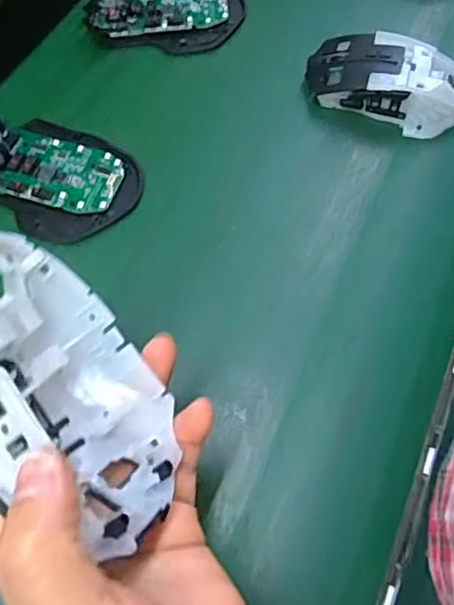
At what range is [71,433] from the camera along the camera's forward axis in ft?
0.829

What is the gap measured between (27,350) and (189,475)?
78 millimetres

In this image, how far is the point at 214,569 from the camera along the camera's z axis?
24.6cm

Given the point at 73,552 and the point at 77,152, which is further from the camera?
the point at 77,152

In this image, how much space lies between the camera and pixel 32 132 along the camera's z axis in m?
0.393

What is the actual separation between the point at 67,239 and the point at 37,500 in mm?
208

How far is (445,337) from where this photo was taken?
355mm

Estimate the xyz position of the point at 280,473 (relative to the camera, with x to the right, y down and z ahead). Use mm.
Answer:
(27, 76, 327)

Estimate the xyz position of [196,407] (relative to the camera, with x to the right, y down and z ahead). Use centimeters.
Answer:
(-1.1, 3.5, 25.1)

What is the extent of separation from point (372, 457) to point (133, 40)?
1.023 ft

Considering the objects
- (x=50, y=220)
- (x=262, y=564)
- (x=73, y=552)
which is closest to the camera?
(x=73, y=552)

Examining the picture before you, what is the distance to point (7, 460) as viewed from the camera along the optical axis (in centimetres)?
22.0

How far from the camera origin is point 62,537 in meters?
0.185

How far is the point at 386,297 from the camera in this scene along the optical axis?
0.369 meters

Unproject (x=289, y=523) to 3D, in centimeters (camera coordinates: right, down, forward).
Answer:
(3.1, 9.6, 32.1)

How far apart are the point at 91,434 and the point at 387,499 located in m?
0.158

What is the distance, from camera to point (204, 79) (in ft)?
1.381

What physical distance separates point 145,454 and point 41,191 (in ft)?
0.622

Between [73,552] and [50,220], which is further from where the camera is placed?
[50,220]

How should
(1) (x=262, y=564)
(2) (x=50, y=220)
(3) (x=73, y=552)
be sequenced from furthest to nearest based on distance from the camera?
(2) (x=50, y=220)
(1) (x=262, y=564)
(3) (x=73, y=552)

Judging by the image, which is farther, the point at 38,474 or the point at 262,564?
the point at 262,564

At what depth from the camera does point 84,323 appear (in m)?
0.258

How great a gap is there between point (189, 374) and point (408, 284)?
0.137m
